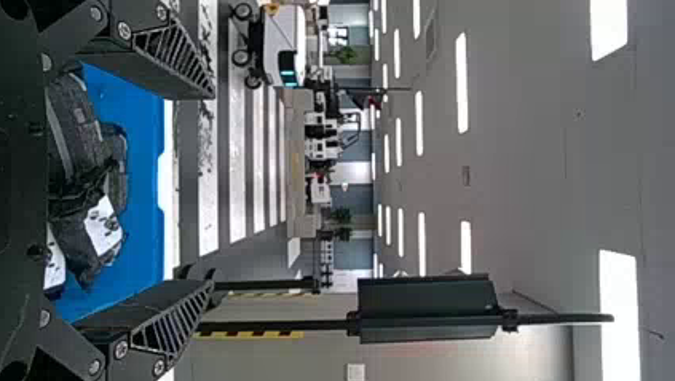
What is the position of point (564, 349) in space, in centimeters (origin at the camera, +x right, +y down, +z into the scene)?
(161.2, 113.8, 243.6)

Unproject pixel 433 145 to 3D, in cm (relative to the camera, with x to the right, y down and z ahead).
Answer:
(164.0, -76.7, 591.7)

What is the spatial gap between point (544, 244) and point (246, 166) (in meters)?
3.028

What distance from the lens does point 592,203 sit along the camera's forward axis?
220.3 centimetres

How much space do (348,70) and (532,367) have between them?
9815 millimetres

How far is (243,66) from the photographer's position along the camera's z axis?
3453 millimetres

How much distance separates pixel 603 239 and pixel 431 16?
15.963ft

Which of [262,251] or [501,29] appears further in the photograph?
[262,251]

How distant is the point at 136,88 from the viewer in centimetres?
49.2

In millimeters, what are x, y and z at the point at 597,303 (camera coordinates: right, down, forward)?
(1641, 716, 2159)

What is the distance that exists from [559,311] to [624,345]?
62.0 centimetres

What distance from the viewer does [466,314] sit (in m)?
1.732

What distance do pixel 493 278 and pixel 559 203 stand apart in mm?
1388

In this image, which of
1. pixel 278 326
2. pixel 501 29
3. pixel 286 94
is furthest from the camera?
pixel 286 94

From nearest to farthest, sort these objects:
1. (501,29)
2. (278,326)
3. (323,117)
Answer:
(278,326) → (501,29) → (323,117)

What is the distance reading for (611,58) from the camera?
2.039 m

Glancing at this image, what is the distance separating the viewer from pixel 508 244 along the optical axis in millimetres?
3357

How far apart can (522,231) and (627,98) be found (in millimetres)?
1467

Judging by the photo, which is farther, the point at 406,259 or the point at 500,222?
the point at 406,259

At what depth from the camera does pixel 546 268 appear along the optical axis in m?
2.718

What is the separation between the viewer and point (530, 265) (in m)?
2.947

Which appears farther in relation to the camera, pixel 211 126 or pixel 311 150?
pixel 311 150

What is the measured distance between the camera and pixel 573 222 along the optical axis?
2.390 metres
